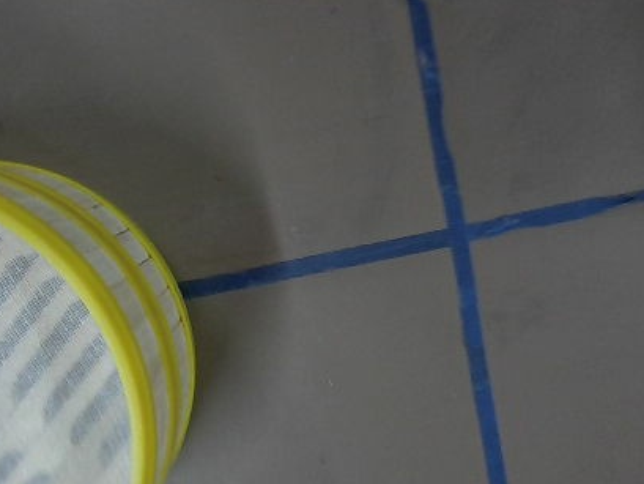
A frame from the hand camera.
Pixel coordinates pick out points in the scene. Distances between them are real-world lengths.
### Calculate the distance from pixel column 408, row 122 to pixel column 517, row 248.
88 mm.

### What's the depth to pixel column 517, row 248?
392 mm.

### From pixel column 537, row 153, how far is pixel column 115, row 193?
222 mm.

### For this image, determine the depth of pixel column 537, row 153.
387 mm.

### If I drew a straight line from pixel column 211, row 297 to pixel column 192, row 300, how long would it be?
10 mm.

